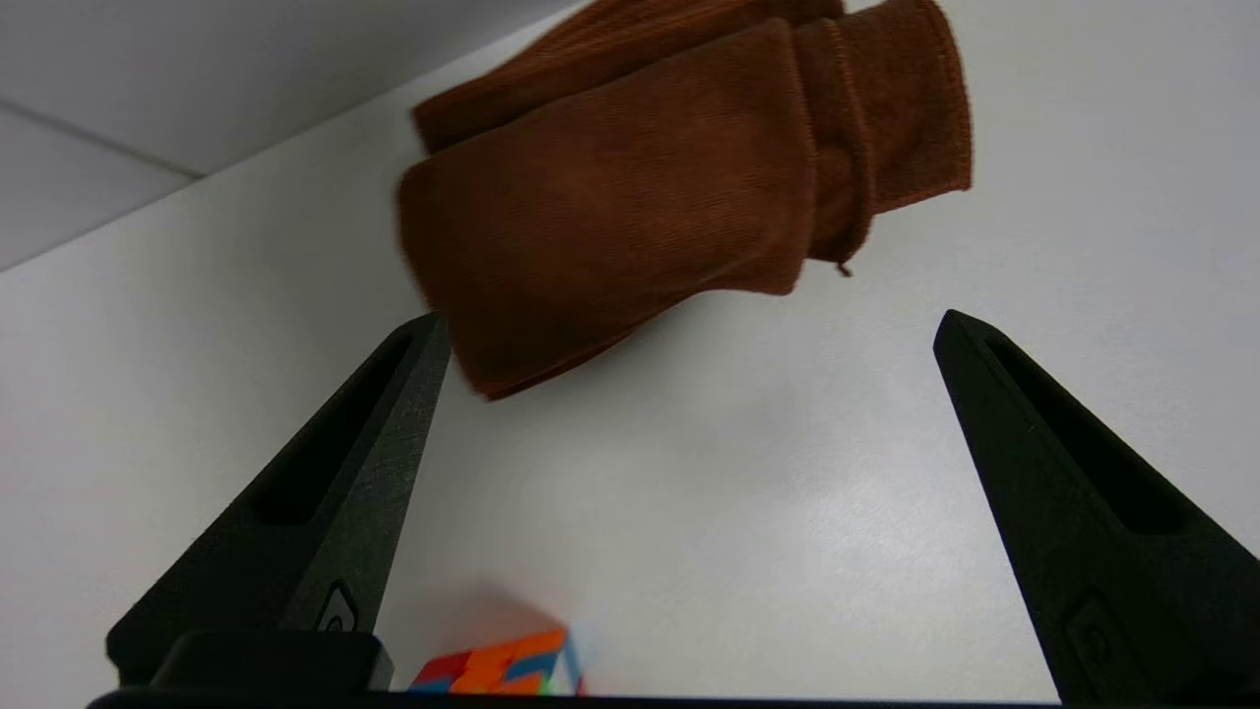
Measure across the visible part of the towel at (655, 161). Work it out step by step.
True size: about 15.9 cm
Edges: (404, 252), (958, 52)
Size in pixels = sqrt((958 - 404)^2 + (252 - 52)^2) = 589 px
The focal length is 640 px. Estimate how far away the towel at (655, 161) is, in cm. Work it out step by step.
Depth = focal length * true size / size in pixels = 640 * 15.9 / 589 = 17.3 cm
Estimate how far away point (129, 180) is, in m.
0.235
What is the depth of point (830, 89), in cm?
17.1
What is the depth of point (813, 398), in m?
0.249
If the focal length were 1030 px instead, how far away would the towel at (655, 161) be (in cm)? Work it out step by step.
Depth = focal length * true size / size in pixels = 1030 * 15.9 / 589 = 27.8 cm
